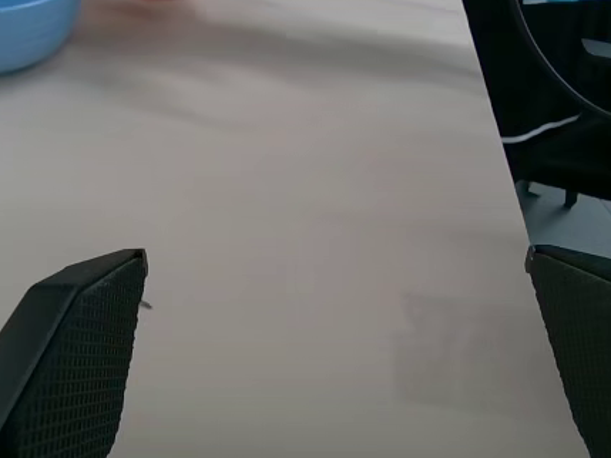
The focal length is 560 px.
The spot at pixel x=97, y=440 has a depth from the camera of 7.5 cm.
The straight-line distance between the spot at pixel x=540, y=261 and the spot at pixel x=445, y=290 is 17.1 cm.
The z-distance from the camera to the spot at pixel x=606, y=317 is 7.9 cm.
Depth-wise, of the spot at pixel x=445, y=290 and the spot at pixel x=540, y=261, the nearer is the spot at pixel x=540, y=261.
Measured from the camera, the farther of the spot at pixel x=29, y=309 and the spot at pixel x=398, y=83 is the spot at pixel x=398, y=83.
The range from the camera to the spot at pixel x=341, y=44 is 44.5 cm.
